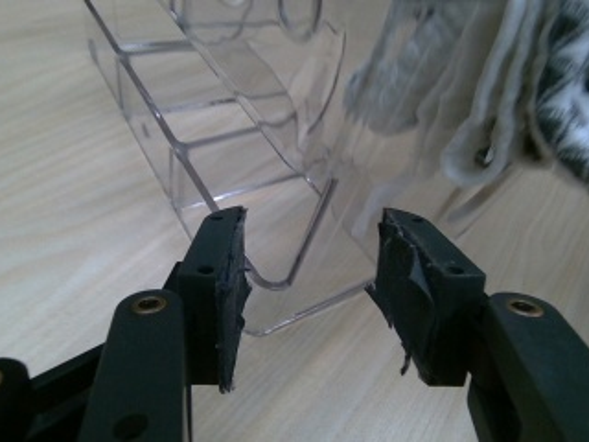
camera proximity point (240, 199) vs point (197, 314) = point (197, 314)
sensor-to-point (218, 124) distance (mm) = 259
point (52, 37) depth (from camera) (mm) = 275
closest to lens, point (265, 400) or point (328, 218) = point (265, 400)
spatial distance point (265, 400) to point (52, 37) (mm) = 283
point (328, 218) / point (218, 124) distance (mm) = 97
